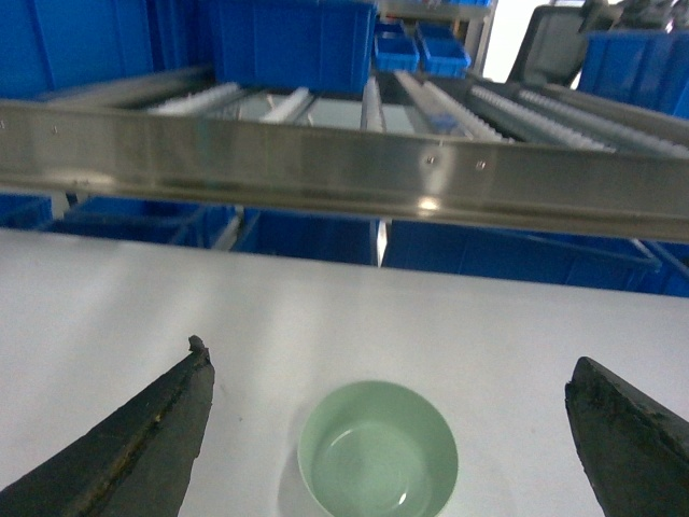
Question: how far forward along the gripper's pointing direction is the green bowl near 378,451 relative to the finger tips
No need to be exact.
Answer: 16 cm

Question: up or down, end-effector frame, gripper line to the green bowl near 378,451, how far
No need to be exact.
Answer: down: 25 cm

